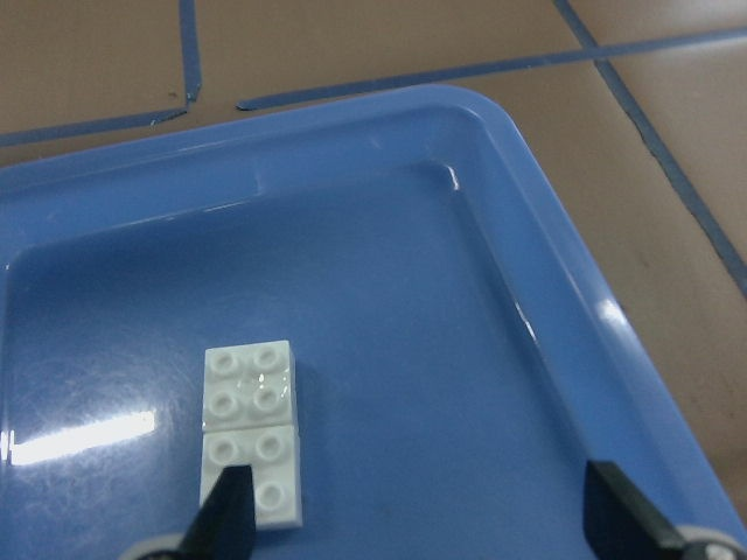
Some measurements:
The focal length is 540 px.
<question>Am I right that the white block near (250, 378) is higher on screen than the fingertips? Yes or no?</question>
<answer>Yes.</answer>
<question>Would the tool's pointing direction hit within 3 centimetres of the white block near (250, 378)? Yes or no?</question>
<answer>no</answer>
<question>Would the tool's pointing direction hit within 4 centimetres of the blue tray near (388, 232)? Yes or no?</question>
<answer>no</answer>
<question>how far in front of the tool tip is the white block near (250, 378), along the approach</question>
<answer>Something like 4.6 centimetres.</answer>
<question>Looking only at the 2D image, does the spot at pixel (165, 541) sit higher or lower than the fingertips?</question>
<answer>In the 2D image, the spot at pixel (165, 541) appears lower than the fingertips.</answer>
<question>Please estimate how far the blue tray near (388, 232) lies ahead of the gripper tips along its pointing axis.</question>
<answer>11.0 centimetres ahead.</answer>
